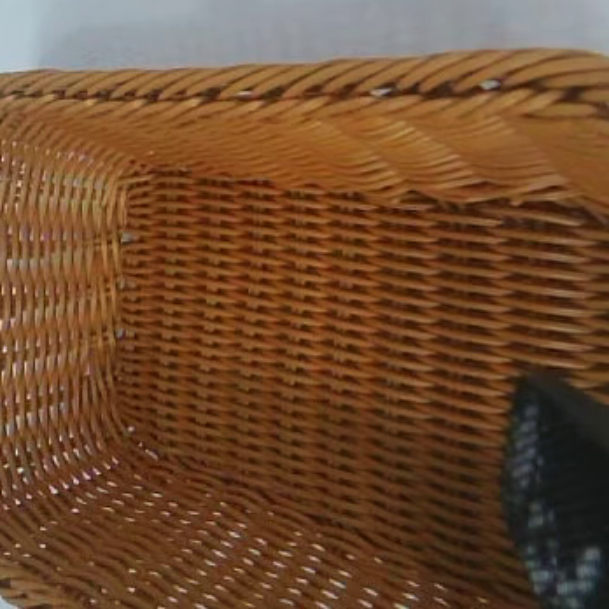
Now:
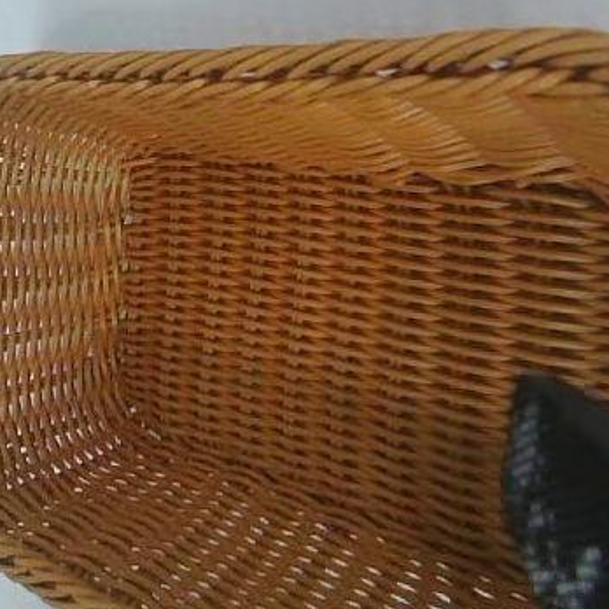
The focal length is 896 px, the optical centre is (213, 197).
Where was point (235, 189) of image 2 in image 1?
[231, 207]
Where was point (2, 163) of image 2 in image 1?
[0, 181]
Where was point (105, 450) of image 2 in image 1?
[103, 470]
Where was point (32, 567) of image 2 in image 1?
[28, 590]
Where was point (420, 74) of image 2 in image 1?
[414, 94]
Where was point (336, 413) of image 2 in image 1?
[334, 433]
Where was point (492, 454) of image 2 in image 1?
[489, 473]
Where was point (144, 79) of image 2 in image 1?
[141, 98]
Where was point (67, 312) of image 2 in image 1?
[64, 330]
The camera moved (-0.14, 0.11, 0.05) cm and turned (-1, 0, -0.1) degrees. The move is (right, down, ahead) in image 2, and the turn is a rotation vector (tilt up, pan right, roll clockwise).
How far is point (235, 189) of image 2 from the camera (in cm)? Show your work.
Match in image 1: (231, 207)
Lens distortion: small
Corrected for the turn = (231, 207) rotated by (1, 0, 0.1) degrees = (231, 191)
Shift in x = 231 - 235 = -4 px, too small to triangulate
Depth ≈ 34.9 cm
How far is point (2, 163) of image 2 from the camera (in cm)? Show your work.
Match in image 1: (0, 181)
Lens distortion: small
Corrected for the turn = (0, 181) rotated by (1, 0, 0.1) degrees = (0, 165)
Shift in x = 0 - 2 = -2 px, too small to triangulate
Depth ≈ 36.1 cm
